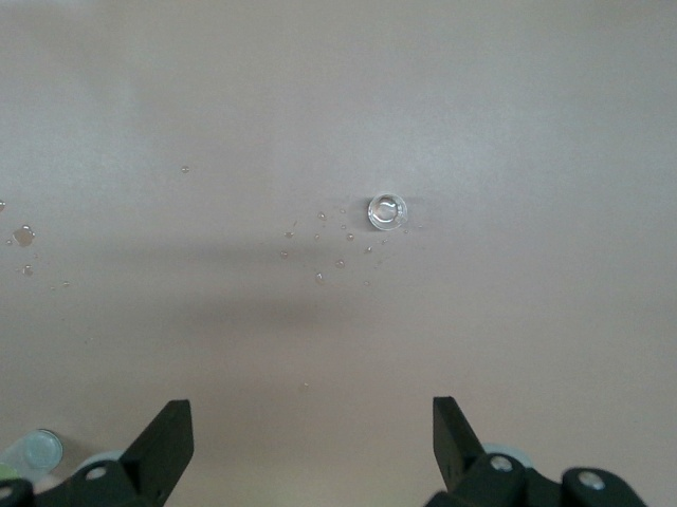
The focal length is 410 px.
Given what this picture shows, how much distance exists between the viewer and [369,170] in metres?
0.59

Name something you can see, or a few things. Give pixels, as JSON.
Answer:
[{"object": "glass", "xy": [388, 211]}]

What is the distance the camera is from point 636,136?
1.881 ft

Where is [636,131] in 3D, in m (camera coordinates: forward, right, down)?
(0.572, 0.417, -0.175)

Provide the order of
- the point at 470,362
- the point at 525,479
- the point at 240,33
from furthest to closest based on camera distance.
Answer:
the point at 470,362 → the point at 240,33 → the point at 525,479

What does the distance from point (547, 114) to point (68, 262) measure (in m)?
0.74

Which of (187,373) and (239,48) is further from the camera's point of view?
(187,373)

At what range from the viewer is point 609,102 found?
568 millimetres

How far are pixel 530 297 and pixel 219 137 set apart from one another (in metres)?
0.52

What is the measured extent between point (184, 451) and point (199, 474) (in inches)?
24.71

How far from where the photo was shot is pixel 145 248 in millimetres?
621

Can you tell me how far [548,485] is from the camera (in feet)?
0.34

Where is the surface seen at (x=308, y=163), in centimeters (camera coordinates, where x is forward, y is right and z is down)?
(59.3, -4.7, -13.3)

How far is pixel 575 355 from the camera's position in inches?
24.56

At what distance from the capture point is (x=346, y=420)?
652mm

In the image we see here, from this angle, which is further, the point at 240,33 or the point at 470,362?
the point at 470,362

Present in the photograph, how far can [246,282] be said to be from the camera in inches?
24.53

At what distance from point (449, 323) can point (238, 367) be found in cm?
33.4
